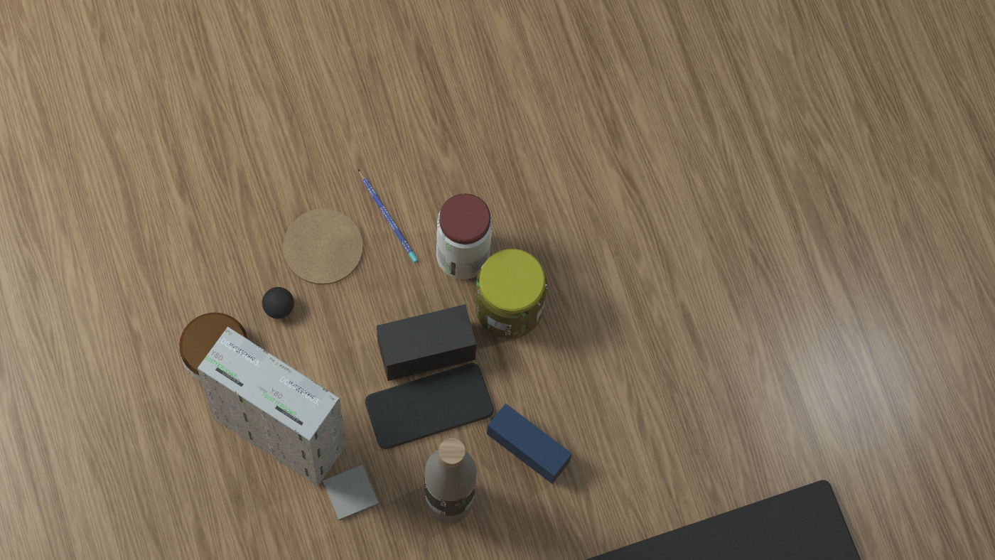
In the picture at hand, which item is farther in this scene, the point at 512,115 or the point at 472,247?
the point at 512,115

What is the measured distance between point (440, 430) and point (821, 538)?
19.01 inches

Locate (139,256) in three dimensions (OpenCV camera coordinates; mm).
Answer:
(-450, -29, 2896)

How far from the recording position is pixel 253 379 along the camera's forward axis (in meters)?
2.62

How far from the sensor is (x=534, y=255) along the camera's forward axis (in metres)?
2.91

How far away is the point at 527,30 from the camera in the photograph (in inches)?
118.73

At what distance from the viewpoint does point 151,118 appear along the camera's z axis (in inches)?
116.46

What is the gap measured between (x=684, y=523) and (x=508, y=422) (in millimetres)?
247

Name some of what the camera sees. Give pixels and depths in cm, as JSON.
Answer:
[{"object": "jar", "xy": [510, 293], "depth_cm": 278.4}]

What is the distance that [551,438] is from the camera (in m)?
2.79

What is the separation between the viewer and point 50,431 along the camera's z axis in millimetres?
2818

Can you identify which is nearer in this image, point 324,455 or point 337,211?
point 324,455

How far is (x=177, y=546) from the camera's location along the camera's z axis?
277.7 centimetres

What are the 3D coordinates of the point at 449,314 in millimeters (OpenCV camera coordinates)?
(-59, 42, 2816)

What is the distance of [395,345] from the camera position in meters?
2.80

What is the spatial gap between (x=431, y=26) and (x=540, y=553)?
0.71 m

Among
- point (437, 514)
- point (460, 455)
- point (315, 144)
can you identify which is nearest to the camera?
point (460, 455)

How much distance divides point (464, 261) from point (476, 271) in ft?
0.16
